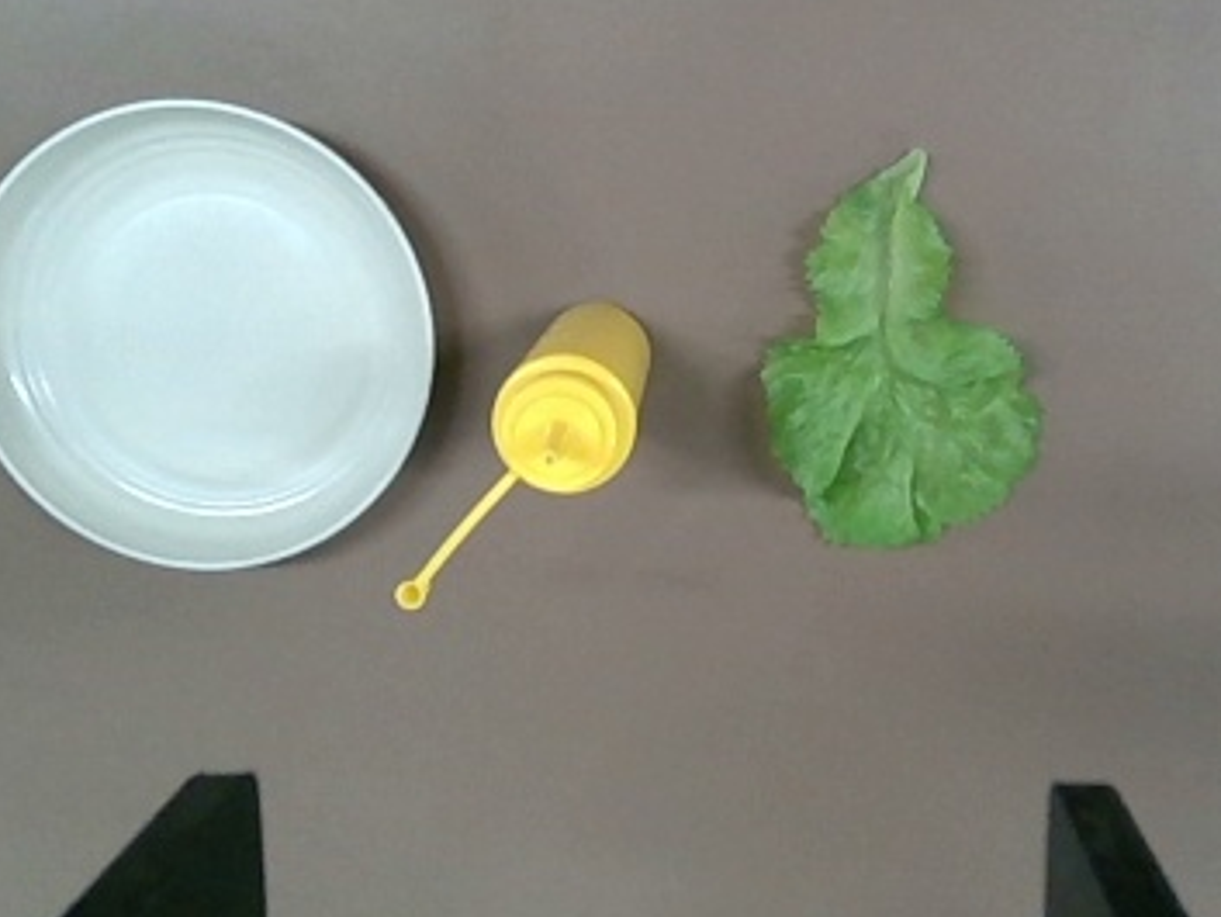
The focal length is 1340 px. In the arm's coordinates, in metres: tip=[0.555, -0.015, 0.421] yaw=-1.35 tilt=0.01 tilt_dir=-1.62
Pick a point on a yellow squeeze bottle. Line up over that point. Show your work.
Yellow squeeze bottle: pixel (565, 410)
Where the gripper would land: (710, 348)
Gap right in the image ≈ -0.046 m
Gap up in the image ≈ 0.001 m
Image right, in the arm's axes = (cos(yaw), sin(yaw)) = (cos(-1.35), sin(-1.35)) = (0.219, -0.976)
Image up, in the arm's axes = (-sin(yaw), cos(yaw)) = (0.976, 0.219)
Move = gap right × image right + gap up × image up = -0.046 × (0.219, -0.976) + 0.001 × (0.976, 0.219) = (-0.009, 0.045) m
New position = tip + move = (0.555, -0.015) + (-0.009, 0.045) = (0.546, 0.030) m
Distance to move = √((-0.009)² + 0.045²) = 0.046 m
Lined up before moving (within 0.02 m)? 0.046 ≥ 0.02, so no
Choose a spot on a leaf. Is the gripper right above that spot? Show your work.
Leaf: pixel (904, 416)
Where the gripper would land: (710, 348)
Gap right in the image ≈ 0.083 m
Gap up in the image ≈ -0.029 m
Image right, in the arm's axes = (cos(yaw), sin(yaw)) = (cos(-1.35), sin(-1.35)) = (0.219, -0.976)
Image up, in the arm's axes = (-sin(yaw), cos(yaw)) = (0.976, 0.219)
Move = gap right × image right + gap up × image up = 0.083 × (0.219, -0.976) + (-0.029) × (0.976, 0.219) = (-0.010, -0.087) m
New position = tip + move = (0.555, -0.015) + (-0.010, -0.087) = (0.545, -0.102) m
Distance to move = √((-0.010)² + (-0.087)²) = 0.088 m
Lined up (within 0.02 m)? 0.088 ≥ 0.02, so no
